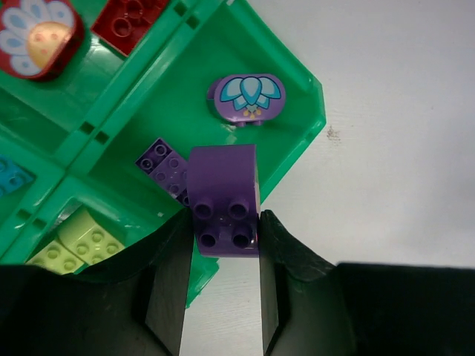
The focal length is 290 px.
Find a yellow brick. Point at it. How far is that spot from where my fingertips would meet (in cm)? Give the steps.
Where the fingertips would meet: pixel (223, 215), depth: about 14.9 cm
Yellow brick: pixel (83, 236), depth: about 23.3 cm
Forward = object depth - fingertip depth = 23.3 - 14.9 = 8.4 cm
Right of the fingertips: about -11.6 cm
Down from the fingertips: about 2.7 cm
Total distance = sqrt(forward^2 + right^2 + down^2) = sqrt(8.4^2 + (-11.6)^2 + 2.7^2) = 14.6 cm
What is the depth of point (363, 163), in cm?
33.2
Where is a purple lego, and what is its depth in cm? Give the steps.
Position in the image: (223, 185)
Opposite edges: (221, 146), (225, 256)
Apparent size = sqrt((225 - 221)^2 + (256 - 146)^2) = 110 px
Physical size: about 5.5 cm
Distance from the camera = focal length * physical size / apparent size = 290 * 5.5 / 110 = 14.5 cm
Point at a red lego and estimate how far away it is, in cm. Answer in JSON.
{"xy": [122, 22], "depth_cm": 20.8}
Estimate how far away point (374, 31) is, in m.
0.295
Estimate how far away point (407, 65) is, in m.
0.317
